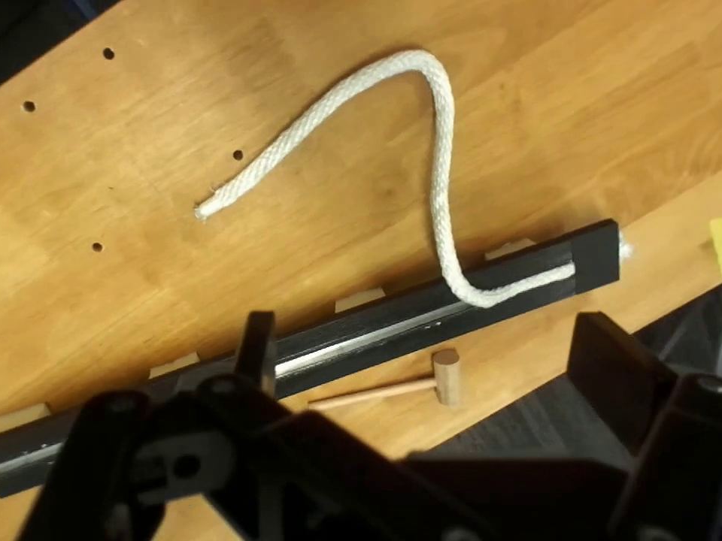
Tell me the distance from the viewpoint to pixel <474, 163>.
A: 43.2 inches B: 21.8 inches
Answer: B
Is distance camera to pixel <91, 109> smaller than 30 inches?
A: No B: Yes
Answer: B
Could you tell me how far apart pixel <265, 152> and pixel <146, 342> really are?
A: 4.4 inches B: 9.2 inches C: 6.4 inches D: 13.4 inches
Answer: B
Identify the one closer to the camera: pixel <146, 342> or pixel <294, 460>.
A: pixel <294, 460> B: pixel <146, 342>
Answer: A
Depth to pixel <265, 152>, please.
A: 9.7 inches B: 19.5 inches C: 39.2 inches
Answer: B
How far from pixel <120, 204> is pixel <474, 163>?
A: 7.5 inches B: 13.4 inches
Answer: B
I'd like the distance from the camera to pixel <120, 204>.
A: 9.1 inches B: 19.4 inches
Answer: B
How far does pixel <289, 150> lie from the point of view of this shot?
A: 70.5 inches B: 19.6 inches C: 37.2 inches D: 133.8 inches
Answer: B
